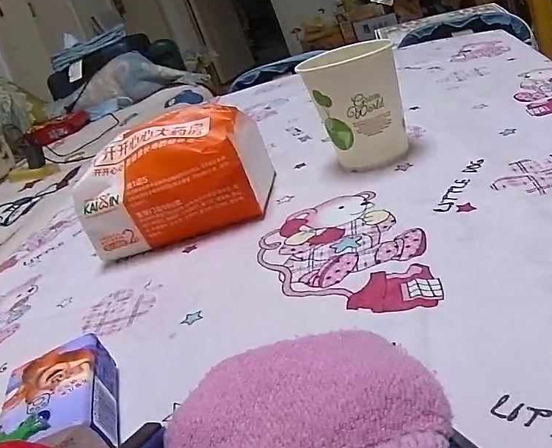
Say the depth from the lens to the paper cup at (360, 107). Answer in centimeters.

Roughly 33.1 cm from the viewpoint.

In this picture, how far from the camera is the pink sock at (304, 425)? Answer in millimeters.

Approximately 101 mm.

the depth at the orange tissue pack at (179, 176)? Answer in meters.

The depth is 0.323 m.

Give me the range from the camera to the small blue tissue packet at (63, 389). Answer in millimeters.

Close to 194 mm.

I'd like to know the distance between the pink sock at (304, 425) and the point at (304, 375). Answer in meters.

Approximately 0.013 m.

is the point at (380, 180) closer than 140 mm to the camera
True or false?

False.

